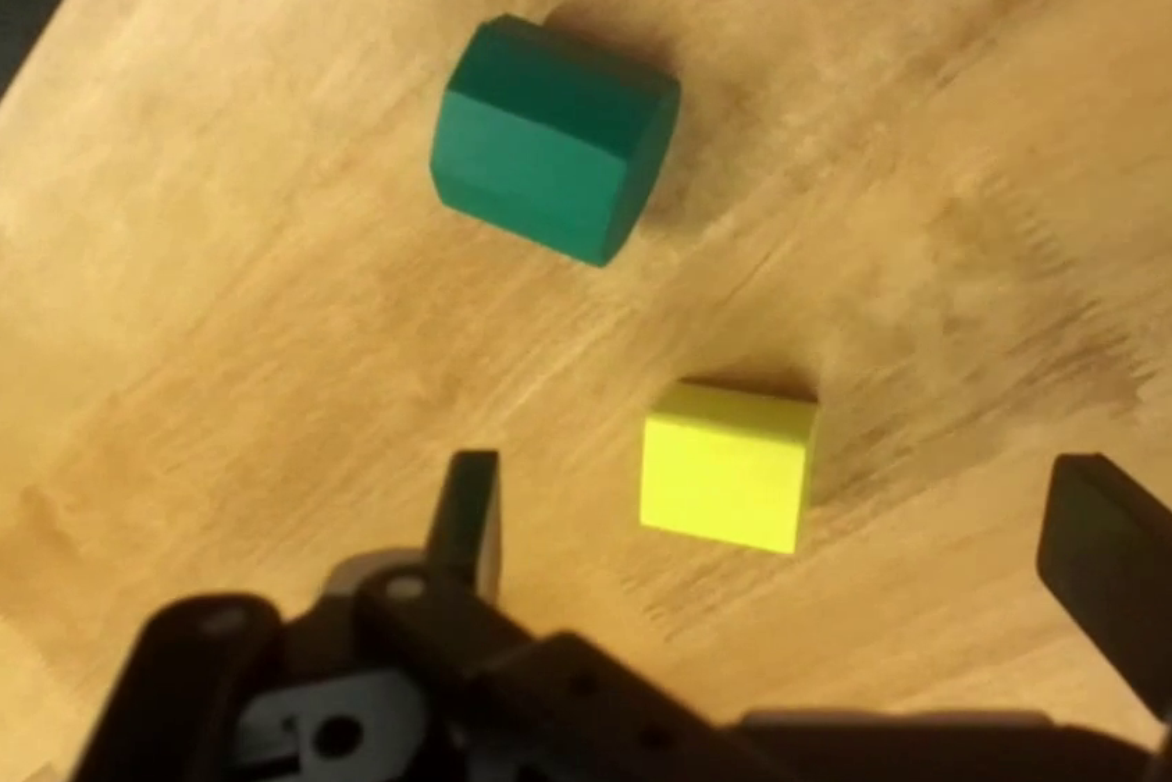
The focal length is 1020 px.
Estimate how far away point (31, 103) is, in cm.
26.7
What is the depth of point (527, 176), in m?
0.19
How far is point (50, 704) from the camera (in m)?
0.38
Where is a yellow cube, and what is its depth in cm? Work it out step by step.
Position in the image: (726, 472)
Edges: (642, 445), (807, 474)
Apparent span = √((807 − 642)² + (474 − 445)²) = 168 px
Physical span ≈ 3.5 cm
Distance from the camera = focal length × physical span ÷ apparent span = 1020 × 3.5 ÷ 168 = 21.2 cm
